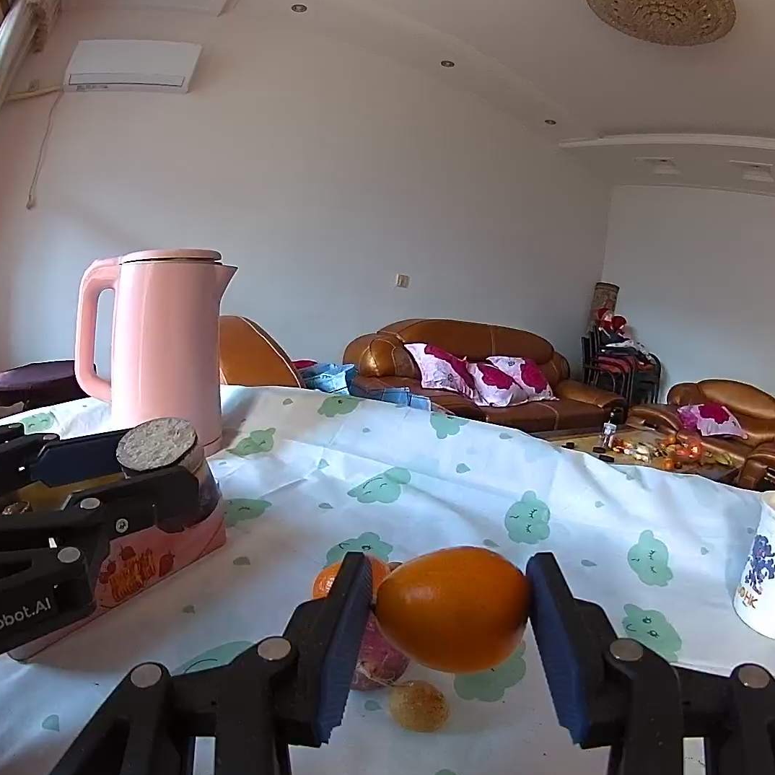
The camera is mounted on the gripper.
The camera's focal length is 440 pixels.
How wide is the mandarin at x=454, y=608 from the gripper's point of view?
Approximately 3.8 cm
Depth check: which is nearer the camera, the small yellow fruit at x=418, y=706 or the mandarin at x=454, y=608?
The mandarin
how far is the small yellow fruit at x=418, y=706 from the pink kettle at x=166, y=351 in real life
Approximately 40.4 cm
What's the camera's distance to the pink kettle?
Approximately 38.0 cm
